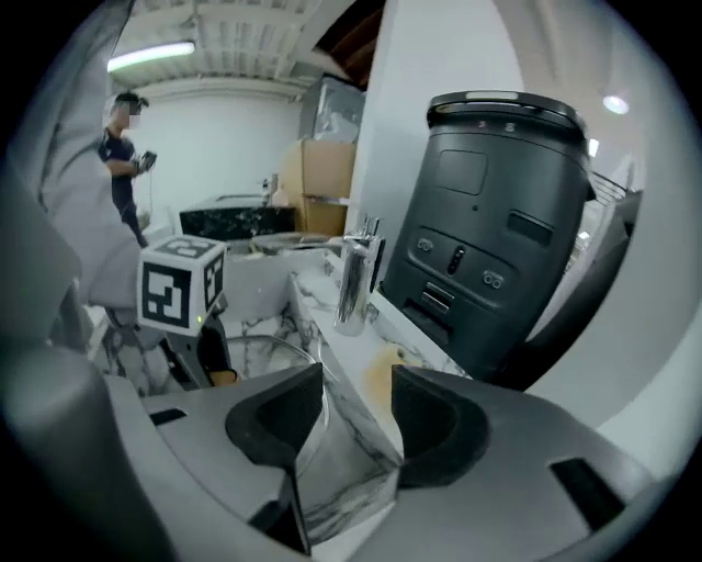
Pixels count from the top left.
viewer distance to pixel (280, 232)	73.7 centimeters.
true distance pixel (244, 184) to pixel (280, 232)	256.8 centimeters.
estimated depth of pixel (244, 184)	223.7 centimeters.
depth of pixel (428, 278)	52.7 centimeters.
